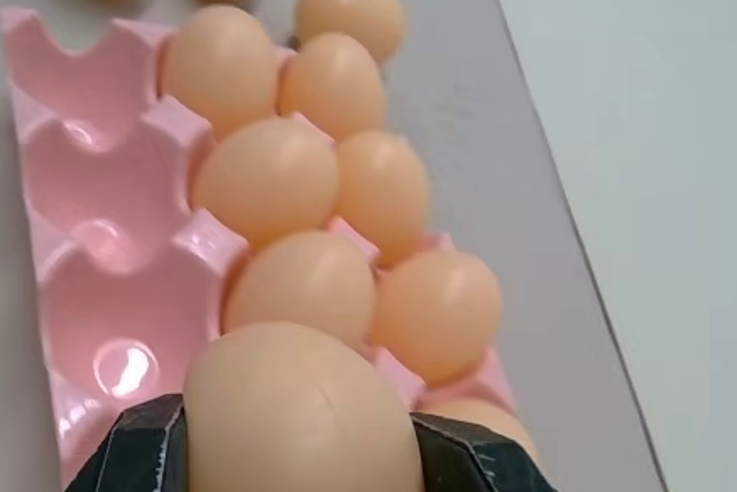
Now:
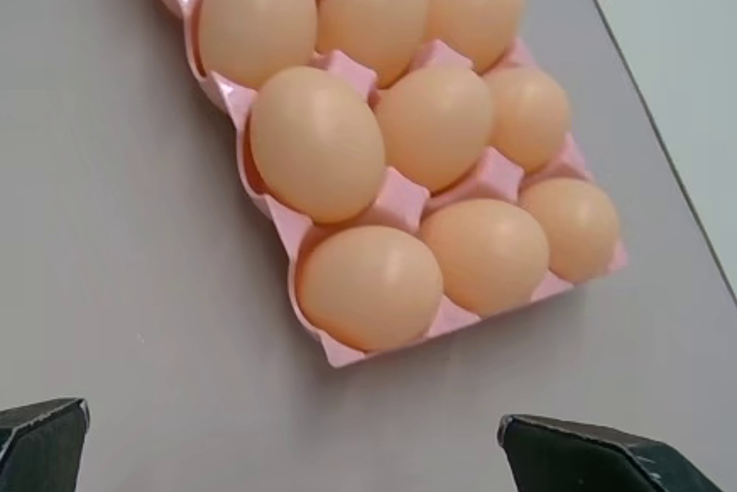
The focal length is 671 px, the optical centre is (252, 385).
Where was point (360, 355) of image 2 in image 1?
out of view
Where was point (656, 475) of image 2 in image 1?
on the gripper
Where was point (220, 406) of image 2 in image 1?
out of view
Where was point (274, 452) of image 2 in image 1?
out of view
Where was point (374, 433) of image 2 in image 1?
out of view
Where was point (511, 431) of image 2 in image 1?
on the gripper
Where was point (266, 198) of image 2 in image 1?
out of view
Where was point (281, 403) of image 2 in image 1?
out of view
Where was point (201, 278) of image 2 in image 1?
out of view
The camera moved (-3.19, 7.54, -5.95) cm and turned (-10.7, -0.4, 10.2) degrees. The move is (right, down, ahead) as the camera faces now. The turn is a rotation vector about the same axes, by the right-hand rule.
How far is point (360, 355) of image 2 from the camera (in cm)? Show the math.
Same point in image 1: out of view, so can't triangulate
Estimated depth ≈ 20.1 cm
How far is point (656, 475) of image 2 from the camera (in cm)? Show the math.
Same point in image 1: it moves with the camera, so can't triangulate
Estimated depth ≈ 6.9 cm
